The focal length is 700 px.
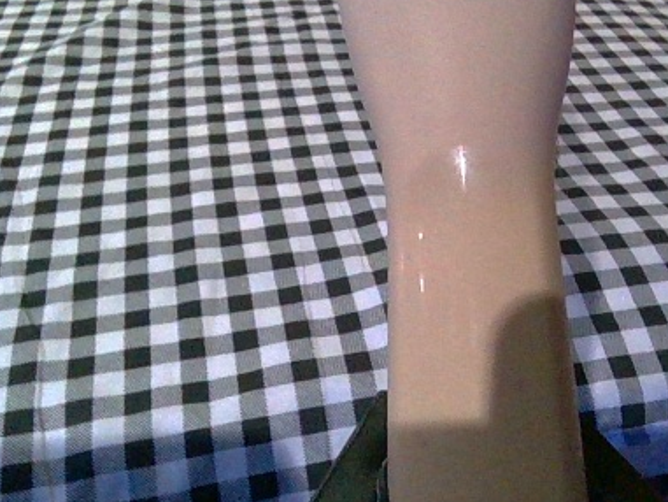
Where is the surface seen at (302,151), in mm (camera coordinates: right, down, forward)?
(-17, -54, 390)

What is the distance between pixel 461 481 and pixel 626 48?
19.13 inches

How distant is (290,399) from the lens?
0.274m

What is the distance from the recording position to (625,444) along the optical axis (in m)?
0.284

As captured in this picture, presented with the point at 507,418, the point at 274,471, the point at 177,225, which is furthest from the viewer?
the point at 177,225

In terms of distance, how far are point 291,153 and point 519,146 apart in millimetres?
306

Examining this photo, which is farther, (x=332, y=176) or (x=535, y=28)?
(x=332, y=176)

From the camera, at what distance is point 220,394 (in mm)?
277

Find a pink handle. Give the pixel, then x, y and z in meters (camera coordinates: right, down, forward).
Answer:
(463, 97), at (0.017, -0.020, 0.090)

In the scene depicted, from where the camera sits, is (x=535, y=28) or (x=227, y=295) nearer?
(x=535, y=28)

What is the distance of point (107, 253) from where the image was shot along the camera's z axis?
0.334 meters

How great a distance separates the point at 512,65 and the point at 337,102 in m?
0.343

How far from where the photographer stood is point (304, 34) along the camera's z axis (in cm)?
49.9

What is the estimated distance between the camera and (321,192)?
14.27 inches

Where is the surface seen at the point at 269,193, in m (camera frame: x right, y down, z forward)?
(-0.032, -0.029, 0.363)

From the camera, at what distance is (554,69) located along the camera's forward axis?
3.71 inches

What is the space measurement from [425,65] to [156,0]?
49.4 centimetres

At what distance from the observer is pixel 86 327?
0.301 m
